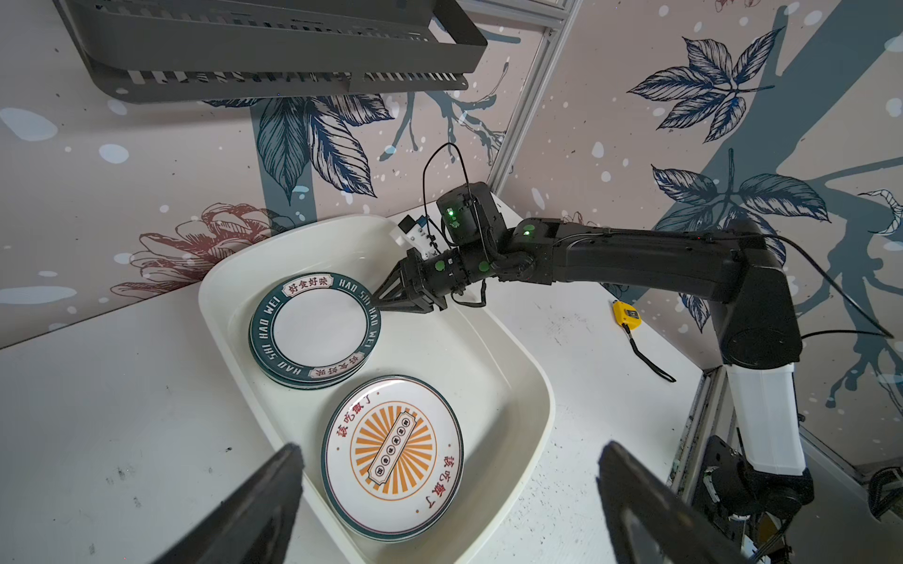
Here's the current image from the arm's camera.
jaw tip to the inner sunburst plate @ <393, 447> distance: 15 in
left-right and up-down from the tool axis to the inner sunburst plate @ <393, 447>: left: 3 in, down: 12 in
